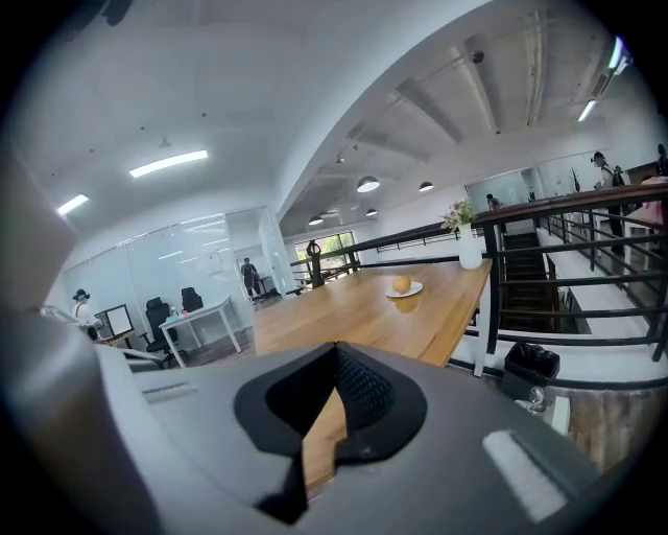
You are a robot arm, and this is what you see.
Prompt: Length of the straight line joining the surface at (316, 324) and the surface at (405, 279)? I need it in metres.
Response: about 0.38 m

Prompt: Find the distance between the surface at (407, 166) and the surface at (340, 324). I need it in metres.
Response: about 6.38 m

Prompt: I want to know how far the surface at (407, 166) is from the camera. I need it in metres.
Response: about 4.94 m

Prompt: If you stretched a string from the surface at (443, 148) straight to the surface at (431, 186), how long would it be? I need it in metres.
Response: about 1.43 m

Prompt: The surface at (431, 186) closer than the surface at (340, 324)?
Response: no

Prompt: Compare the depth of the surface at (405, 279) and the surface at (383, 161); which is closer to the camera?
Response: the surface at (405, 279)

